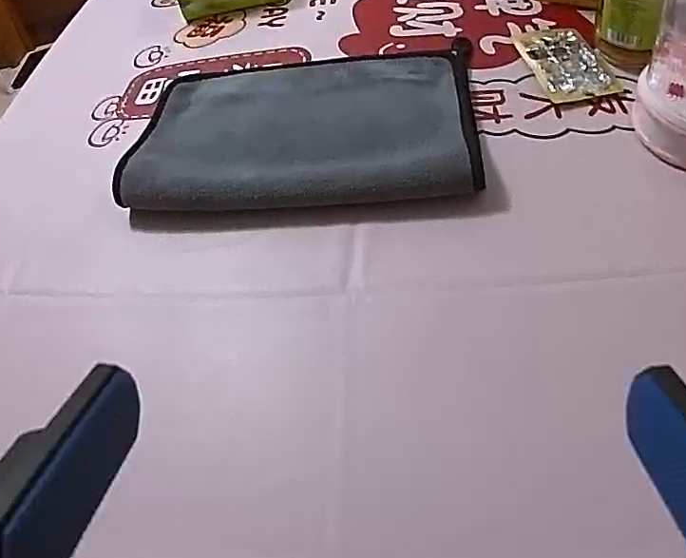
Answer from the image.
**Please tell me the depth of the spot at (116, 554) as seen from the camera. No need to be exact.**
The camera is 32 centimeters from the spot at (116, 554).

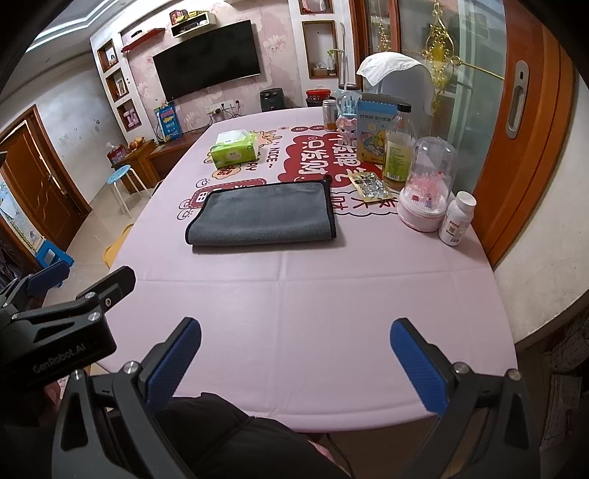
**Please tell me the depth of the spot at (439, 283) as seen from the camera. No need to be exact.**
The camera is 33 centimeters from the spot at (439, 283).

